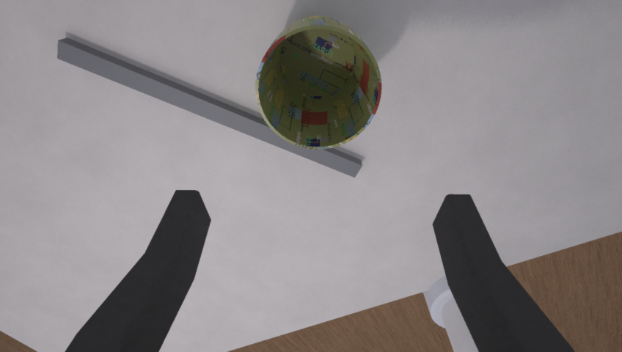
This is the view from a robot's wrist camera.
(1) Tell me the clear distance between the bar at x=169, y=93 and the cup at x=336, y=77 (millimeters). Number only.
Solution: 30
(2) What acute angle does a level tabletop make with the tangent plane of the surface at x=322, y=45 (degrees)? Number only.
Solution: 0
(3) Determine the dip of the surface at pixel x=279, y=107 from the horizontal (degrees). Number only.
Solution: 87
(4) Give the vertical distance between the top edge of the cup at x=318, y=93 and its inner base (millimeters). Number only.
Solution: 74
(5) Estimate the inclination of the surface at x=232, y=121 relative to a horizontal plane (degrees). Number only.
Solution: 0
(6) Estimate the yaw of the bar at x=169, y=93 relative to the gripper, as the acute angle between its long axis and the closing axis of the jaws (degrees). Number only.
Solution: 25
